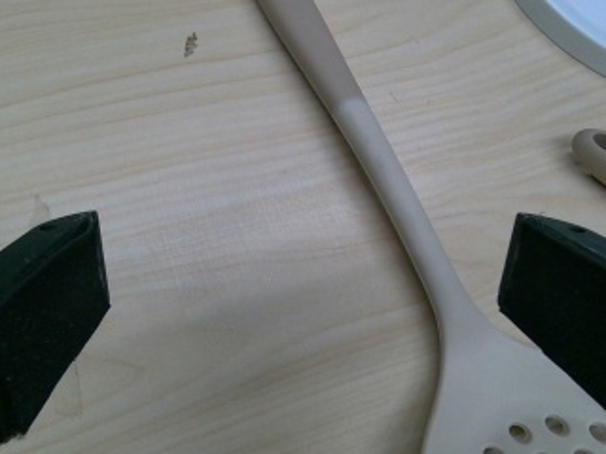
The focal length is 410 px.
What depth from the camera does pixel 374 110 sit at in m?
0.195

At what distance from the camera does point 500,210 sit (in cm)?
18.4

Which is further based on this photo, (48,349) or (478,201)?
(478,201)

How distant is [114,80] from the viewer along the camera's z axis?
0.186 m

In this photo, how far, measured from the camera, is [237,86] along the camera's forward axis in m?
0.192

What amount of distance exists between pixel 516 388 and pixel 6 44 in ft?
0.874

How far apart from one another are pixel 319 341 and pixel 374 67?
0.135 meters

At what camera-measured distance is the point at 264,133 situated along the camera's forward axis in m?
0.185

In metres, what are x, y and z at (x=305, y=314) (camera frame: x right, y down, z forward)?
(0.001, 0.034, 0.158)

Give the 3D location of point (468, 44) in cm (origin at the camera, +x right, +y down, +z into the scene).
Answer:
(8.5, -9.4, 21.6)

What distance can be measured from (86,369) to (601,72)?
27.3cm

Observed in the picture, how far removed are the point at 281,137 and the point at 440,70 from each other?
0.293 feet

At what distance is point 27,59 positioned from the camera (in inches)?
7.30

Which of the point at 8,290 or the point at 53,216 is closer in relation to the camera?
the point at 8,290

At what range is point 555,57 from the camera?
219mm

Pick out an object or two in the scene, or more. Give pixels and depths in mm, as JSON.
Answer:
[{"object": "skimmer", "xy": [402, 203], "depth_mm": 162}]

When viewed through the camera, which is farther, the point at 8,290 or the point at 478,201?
the point at 478,201

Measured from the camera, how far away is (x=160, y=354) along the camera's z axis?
0.147 m
